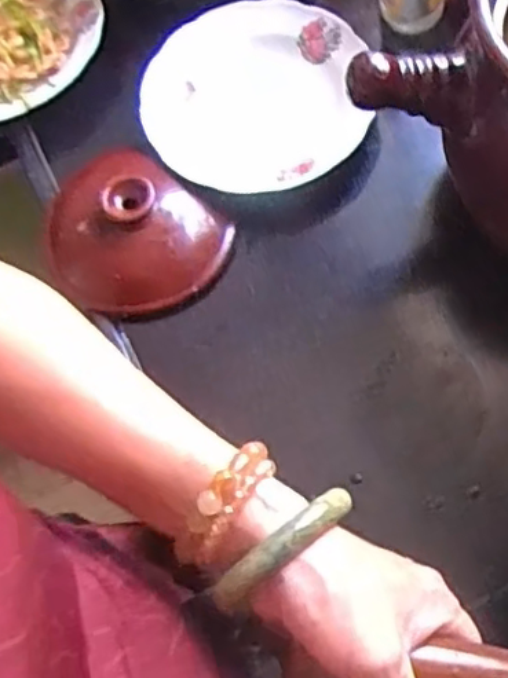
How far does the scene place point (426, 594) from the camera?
1.303 ft

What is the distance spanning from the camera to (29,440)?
1.378 feet

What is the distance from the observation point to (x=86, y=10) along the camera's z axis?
0.761m

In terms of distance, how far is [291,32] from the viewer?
0.703 metres

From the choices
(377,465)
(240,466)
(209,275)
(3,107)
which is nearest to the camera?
(240,466)

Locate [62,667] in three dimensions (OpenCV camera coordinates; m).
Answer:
(-0.055, 0.097, 0.263)

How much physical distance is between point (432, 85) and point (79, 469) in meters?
0.316

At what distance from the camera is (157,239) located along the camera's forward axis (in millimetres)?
644

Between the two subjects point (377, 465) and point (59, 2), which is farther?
point (59, 2)

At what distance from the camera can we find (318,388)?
61.9 cm

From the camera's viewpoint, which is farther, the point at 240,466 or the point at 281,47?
the point at 281,47

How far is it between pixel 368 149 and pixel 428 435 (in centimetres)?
24.3

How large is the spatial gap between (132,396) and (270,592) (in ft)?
0.383

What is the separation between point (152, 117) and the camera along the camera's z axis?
0.705m

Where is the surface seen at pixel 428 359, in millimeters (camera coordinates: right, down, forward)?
(135, 15, 604)

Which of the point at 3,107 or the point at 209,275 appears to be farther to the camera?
the point at 3,107

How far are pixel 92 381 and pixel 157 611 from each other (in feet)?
0.371

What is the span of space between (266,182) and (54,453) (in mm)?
315

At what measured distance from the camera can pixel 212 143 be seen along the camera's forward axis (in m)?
0.686

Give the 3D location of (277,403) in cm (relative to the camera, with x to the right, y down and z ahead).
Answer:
(2.0, 4.7, 62.3)

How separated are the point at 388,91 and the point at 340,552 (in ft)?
0.951

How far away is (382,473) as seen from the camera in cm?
59.2

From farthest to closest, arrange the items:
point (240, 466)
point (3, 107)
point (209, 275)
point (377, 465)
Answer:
1. point (3, 107)
2. point (209, 275)
3. point (377, 465)
4. point (240, 466)
